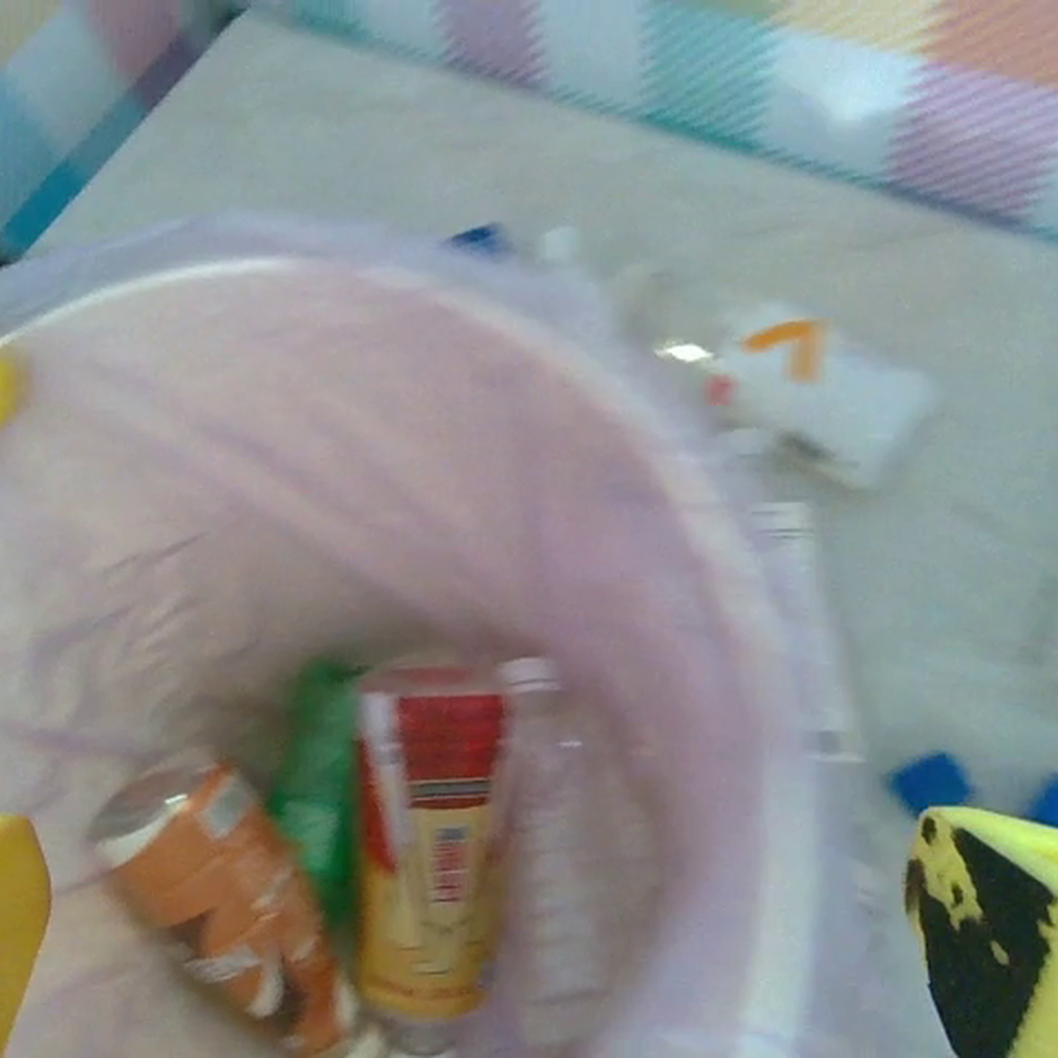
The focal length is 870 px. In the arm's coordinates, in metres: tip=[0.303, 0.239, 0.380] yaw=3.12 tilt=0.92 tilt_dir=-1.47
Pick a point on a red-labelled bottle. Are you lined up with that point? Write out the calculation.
Red-labelled bottle: at (426, 849)
Where the gripper would land if lowered vertically: (590, 930)
Error right in the picture ≈ -0.063 m
Error up in the picture ≈ 0.030 m
Picture right, in the arm's axes = (cos(yaw), sin(yaw)) = (cos(3.12), sin(3.12)) = (-1.000, 0.022)
Picture up, in the arm's axes = (-sin(yaw), cos(yaw)) = (-0.022, -1.000)
Move = error right × picture right + error up × picture up = -0.063 × (-1.000, 0.022) + 0.030 × (-0.022, -1.000) = (0.062, -0.031) m
Target = tip + move = (0.303, 0.239) + (0.062, -0.031) = (0.365, 0.208) m
Length of the move = √(0.062² + (-0.031)²) = 0.069 m
Lined up (within 0.02 m)? 0.069 ≥ 0.02, so no
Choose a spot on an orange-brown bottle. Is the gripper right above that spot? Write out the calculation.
Orange-brown bottle: at (217, 904)
Where the gripper would land if lowered vertically: (590, 930)
Error right in the picture ≈ -0.141 m
Error up in the picture ≈ 0.008 m
Picture right, in the arm's axes = (cos(yaw), sin(yaw)) = (cos(3.12), sin(3.12)) = (-1.000, 0.022)
Picture up, in the arm's axes = (-sin(yaw), cos(yaw)) = (-0.022, -1.000)
Move = error right × picture right + error up × picture up = -0.141 × (-1.000, 0.022) + 0.008 × (-0.022, -1.000) = (0.141, -0.011) m
Target = tip + move = (0.303, 0.239) + (0.141, -0.011) = (0.444, 0.228) m
Length of the move = √(0.141² + (-0.011)²) = 0.141 m
Lined up (within 0.02 m)? 0.141 ≥ 0.02, so no
